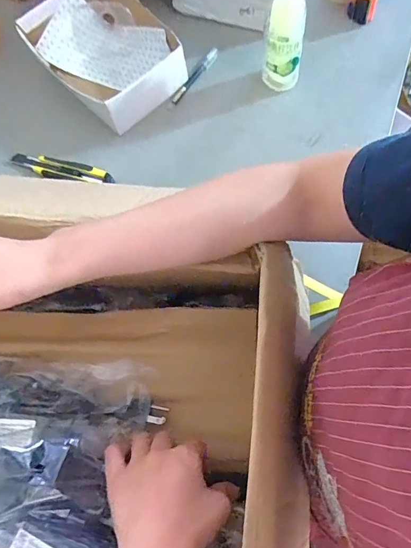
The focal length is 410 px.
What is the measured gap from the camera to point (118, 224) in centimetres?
35.7

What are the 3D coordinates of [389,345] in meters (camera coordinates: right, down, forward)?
(0.112, 0.045, 0.239)

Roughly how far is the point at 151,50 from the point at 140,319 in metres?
0.51

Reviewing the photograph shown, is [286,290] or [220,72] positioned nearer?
[286,290]

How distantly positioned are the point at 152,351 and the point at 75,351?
0.278ft

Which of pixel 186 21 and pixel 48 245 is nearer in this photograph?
pixel 48 245

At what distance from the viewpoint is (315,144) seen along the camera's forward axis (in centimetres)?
67.2

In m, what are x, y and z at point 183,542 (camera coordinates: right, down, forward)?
(-0.016, 0.198, 0.287)

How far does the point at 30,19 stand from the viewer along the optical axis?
74.2cm

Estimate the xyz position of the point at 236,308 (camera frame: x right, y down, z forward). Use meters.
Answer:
(0.037, 0.041, 0.461)

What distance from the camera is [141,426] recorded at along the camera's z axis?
411mm

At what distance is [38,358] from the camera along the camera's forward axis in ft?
1.51

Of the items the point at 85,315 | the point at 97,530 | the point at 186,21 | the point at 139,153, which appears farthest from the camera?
the point at 186,21

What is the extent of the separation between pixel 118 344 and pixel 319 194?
0.27m

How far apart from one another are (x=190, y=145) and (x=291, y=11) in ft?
0.76

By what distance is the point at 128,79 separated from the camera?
2.466ft

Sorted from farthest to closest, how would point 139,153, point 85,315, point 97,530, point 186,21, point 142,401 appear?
1. point 186,21
2. point 139,153
3. point 85,315
4. point 142,401
5. point 97,530

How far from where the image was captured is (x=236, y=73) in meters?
0.74

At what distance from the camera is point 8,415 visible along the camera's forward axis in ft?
1.35

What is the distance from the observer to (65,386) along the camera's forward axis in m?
0.43

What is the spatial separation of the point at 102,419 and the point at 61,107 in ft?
1.78

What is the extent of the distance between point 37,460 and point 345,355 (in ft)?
0.83

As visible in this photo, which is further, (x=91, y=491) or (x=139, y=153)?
(x=139, y=153)
